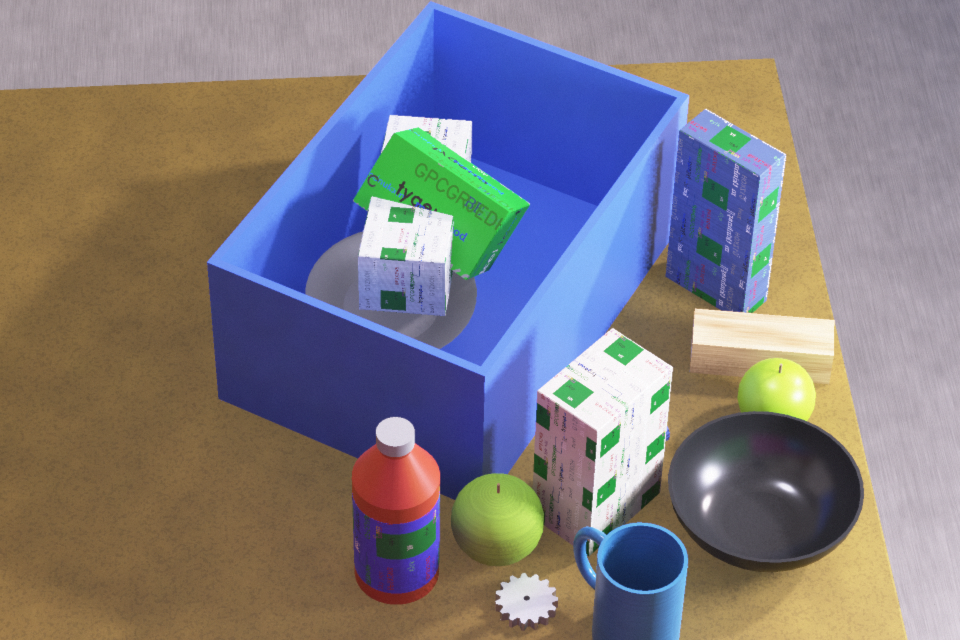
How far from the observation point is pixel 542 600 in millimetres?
2201

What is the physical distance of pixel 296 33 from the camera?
3634 mm

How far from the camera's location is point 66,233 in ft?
8.18

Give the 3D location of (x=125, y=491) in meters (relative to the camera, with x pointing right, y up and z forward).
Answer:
(-0.299, -0.145, 2.286)

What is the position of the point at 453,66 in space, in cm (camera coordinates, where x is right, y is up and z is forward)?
(-2.4, 23.3, 249.6)

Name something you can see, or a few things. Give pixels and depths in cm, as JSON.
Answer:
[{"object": "bottle", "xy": [396, 516], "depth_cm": 212.6}, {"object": "box", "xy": [724, 213], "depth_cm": 235.7}]

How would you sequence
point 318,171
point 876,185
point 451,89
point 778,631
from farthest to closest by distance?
point 876,185, point 451,89, point 318,171, point 778,631

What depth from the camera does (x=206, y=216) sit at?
8.241ft

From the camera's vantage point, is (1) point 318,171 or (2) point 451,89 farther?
(2) point 451,89

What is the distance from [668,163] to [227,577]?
543 millimetres

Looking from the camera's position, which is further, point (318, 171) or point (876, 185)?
point (876, 185)

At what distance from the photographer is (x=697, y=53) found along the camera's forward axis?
11.873 ft

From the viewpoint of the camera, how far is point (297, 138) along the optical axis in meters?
2.59

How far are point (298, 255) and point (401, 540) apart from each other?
344 millimetres

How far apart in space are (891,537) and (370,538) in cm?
106.2

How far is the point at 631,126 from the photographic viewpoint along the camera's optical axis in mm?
2433

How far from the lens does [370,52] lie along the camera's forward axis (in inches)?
142.13

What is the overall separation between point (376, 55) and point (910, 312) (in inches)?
31.74
